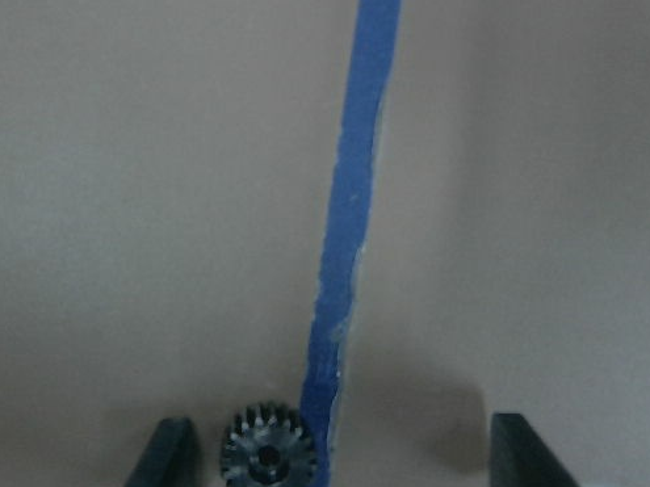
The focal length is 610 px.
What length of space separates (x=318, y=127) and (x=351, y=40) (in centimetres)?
2.2

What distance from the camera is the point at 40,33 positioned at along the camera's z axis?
0.13 metres

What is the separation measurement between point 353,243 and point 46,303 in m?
0.07

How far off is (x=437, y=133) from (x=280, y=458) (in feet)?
0.28

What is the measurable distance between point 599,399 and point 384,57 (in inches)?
3.96

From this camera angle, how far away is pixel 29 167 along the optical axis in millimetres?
134

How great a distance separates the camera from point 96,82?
0.438ft

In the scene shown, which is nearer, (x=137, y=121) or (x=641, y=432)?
(x=137, y=121)

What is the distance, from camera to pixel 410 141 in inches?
5.70

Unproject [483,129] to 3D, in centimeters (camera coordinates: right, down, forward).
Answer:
(3.8, -2.7, 14.7)

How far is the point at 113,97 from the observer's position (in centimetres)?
13.4

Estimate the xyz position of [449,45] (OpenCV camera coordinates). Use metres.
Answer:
(0.029, -0.047, 0.144)

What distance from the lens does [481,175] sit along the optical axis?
14.8 centimetres

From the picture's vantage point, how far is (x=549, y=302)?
6.05 inches

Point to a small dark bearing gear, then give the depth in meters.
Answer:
(269, 456), 0.145 meters

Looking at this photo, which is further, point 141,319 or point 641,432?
point 641,432

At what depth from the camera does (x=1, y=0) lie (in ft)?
0.42
